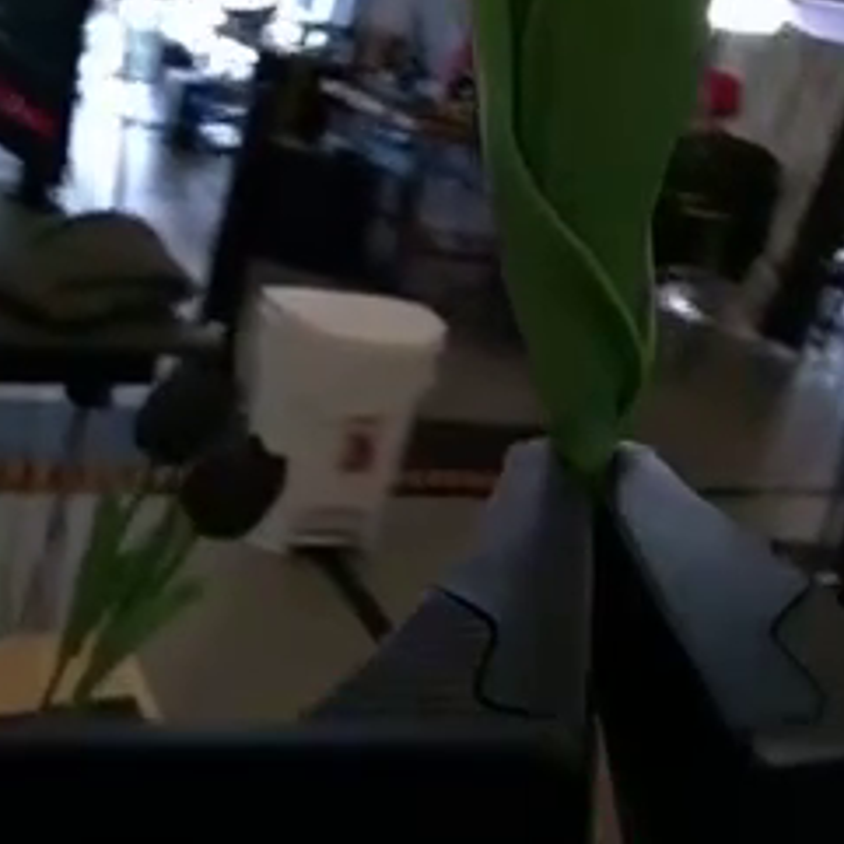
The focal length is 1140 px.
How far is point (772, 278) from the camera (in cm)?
583.2
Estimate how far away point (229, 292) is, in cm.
383.9
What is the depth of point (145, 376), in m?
1.104
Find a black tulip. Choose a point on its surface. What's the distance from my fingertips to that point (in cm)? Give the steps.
Where the fingertips would meet: pixel (593, 489), depth: about 10.9 cm
Black tulip: pixel (236, 481), depth: about 47.6 cm
Ahead = object depth - fingertip depth = 47.6 - 10.9 = 36.7 cm
Right of the fingertips: about -11.4 cm
Down from the fingertips: about 5.9 cm
Distance = sqrt(ahead^2 + right^2 + down^2) = sqrt(36.7^2 + (-11.4)^2 + 5.9^2) = 38.9 cm
